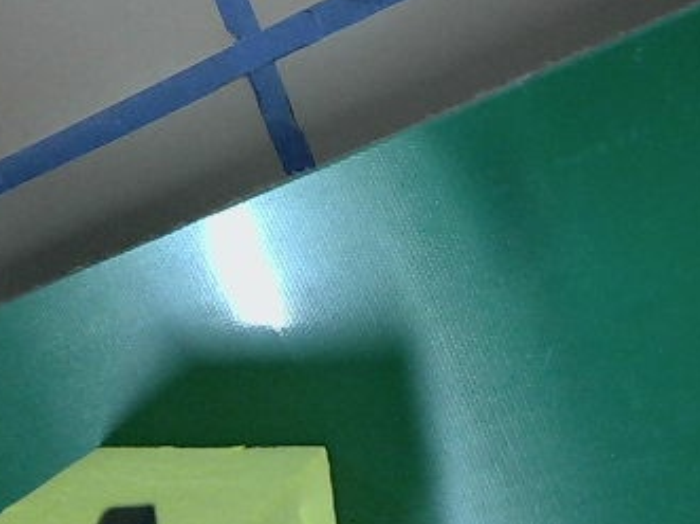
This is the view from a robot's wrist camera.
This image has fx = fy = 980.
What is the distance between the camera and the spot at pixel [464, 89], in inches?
10.7 inches

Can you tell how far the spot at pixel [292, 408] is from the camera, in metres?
0.232 metres

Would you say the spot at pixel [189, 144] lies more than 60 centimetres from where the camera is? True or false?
false

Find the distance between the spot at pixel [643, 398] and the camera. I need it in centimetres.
20.5 centimetres

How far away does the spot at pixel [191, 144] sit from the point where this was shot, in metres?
0.302 metres

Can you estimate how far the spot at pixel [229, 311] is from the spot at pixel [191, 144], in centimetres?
8.7 centimetres

